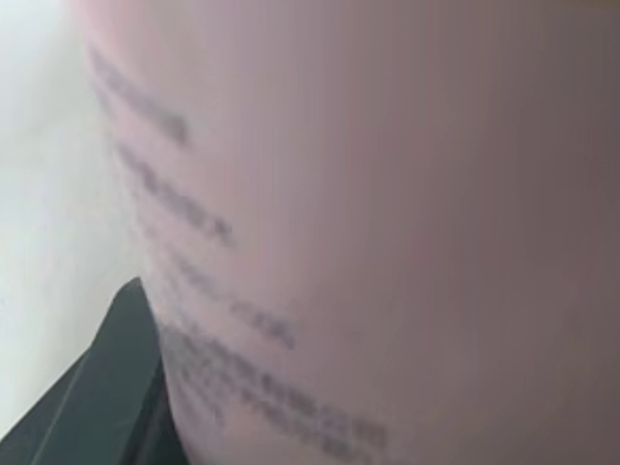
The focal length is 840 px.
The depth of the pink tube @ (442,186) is 4.3 centimeters.
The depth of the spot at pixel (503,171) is 4.2 centimeters.
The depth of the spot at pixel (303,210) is 4.8 centimeters.
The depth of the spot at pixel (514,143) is 4.1 centimeters.
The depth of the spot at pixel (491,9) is 3.8 centimeters.
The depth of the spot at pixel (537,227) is 4.3 centimeters.
